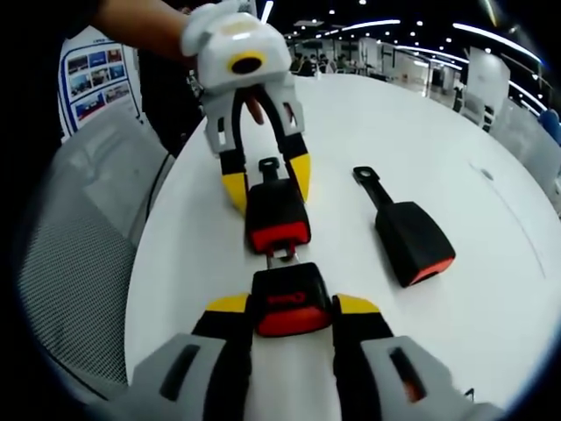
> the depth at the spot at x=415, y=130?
31.9 cm, roughly.
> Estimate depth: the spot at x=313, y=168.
It's 23.4 cm away.
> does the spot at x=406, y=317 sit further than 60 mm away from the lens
Yes
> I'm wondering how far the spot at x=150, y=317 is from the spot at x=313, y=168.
Around 25.3 cm, point to point.
